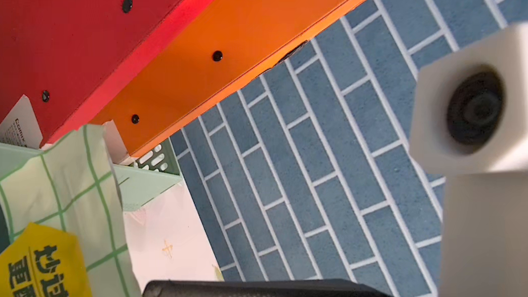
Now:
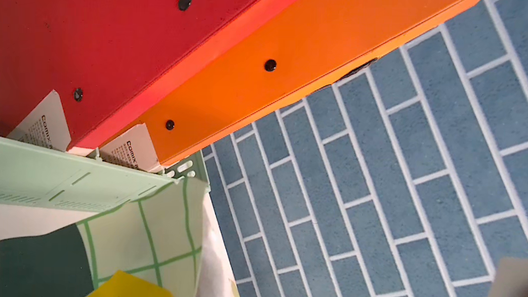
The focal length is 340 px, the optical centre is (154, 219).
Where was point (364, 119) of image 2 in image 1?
[322, 101]
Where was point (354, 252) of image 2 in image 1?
[325, 226]
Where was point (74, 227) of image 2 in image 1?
moved
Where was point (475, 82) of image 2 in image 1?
[415, 58]
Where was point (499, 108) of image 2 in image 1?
hidden
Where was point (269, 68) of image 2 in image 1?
[216, 58]
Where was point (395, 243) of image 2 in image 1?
[361, 213]
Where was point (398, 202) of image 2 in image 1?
[360, 175]
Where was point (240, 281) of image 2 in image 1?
[224, 267]
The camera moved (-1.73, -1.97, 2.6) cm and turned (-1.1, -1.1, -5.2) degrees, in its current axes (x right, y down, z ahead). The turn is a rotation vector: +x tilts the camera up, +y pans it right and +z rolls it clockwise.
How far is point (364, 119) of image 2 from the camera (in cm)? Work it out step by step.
In image 1: (322, 101)
Lens distortion: small, but non-square pixels can throw off triangulation
Depth ≈ 47.7 cm
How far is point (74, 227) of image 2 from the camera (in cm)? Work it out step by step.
In image 1: it moved, so can't triangulate
Depth ≈ 11.8 cm
